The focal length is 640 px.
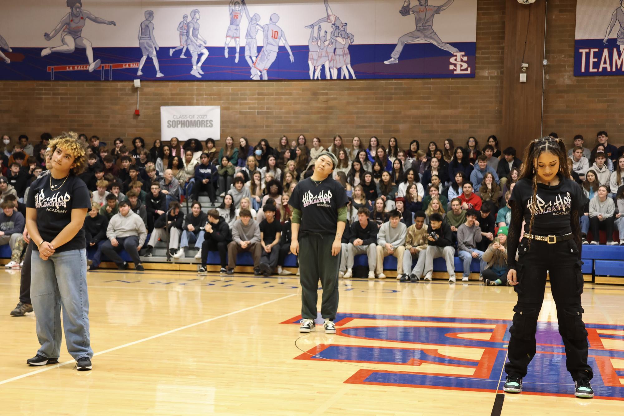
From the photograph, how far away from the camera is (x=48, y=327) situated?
4723 millimetres

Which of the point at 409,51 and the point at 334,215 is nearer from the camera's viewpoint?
the point at 334,215

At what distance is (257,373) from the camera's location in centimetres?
468

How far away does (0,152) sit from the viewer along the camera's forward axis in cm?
1742

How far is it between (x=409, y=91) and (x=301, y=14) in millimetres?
3458

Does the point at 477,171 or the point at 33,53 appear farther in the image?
the point at 33,53

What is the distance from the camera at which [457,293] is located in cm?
976

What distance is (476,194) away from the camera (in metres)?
13.0

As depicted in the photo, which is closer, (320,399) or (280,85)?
(320,399)

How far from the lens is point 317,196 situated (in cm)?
638

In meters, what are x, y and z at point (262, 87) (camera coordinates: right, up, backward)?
(-1.31, 3.20, -17.09)

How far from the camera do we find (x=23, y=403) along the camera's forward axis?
382 centimetres

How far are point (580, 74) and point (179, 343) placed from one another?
13.1m

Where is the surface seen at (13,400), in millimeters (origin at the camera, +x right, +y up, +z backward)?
(-1796, -1160, -3859)

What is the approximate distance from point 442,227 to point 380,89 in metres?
5.97

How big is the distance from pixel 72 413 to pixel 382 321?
3992mm

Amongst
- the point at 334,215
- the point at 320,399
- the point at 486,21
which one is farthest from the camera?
the point at 486,21

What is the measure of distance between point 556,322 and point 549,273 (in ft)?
10.4

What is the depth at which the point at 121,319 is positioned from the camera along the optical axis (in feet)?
22.7

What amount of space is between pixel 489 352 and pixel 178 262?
847 centimetres

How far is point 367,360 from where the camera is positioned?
5.17 meters

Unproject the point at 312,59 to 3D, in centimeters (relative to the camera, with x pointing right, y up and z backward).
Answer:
(2, 387, -1672)

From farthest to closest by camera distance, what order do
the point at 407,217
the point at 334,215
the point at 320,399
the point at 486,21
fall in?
the point at 486,21, the point at 407,217, the point at 334,215, the point at 320,399
